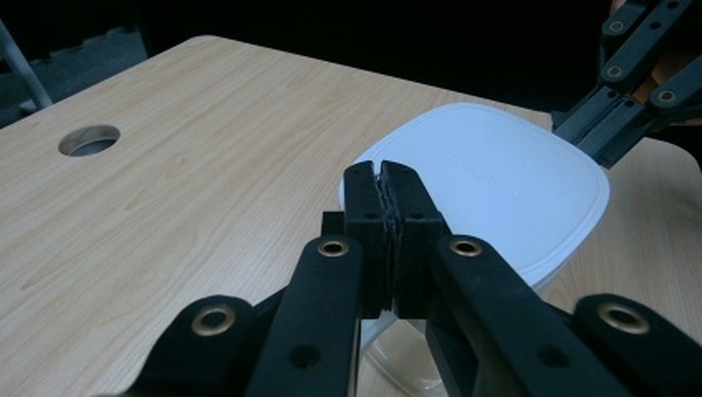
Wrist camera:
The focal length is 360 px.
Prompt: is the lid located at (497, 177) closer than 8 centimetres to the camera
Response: No

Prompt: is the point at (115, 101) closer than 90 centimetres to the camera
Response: Yes

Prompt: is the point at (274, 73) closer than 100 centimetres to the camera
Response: Yes

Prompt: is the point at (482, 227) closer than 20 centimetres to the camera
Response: Yes

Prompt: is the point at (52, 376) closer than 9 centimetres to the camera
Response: No

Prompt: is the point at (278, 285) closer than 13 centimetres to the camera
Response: No

